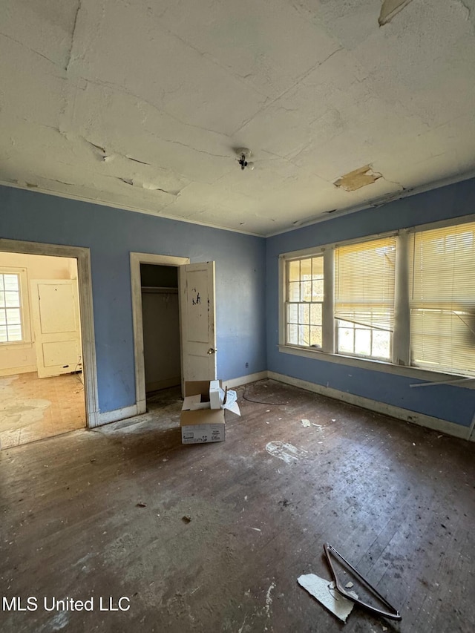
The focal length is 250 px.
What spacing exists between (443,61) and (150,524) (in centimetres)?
328

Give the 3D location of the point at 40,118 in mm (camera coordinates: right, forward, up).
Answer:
(-1326, 1697, 1334)

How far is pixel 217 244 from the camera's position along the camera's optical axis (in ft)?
13.9

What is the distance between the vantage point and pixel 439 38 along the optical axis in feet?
4.00

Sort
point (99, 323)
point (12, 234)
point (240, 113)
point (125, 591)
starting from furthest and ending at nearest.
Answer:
point (99, 323), point (12, 234), point (240, 113), point (125, 591)

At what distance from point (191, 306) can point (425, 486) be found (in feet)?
10.3

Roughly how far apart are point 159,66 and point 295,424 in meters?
3.36

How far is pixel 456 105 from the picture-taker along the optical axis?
64.3 inches

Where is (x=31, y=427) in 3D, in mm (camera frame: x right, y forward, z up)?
(-2544, 3115, -1366)

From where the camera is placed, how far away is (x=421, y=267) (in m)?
2.97

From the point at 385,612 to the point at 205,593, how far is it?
0.88 meters

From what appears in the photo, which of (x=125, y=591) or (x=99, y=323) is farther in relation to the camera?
(x=99, y=323)

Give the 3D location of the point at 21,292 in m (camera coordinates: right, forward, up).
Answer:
(-4.81, 5.61, 0.54)

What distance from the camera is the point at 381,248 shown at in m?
3.29

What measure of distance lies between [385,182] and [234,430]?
3.26m

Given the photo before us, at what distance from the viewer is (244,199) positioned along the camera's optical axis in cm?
312

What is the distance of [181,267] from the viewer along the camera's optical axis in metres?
3.74

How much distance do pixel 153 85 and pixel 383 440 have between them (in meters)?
3.58

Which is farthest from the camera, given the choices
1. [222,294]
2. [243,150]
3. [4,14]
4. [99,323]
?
[222,294]

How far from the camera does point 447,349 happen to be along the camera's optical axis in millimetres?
2834

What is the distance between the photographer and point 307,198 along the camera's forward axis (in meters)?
3.14

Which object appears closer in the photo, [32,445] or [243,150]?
[243,150]

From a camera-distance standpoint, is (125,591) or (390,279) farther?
(390,279)
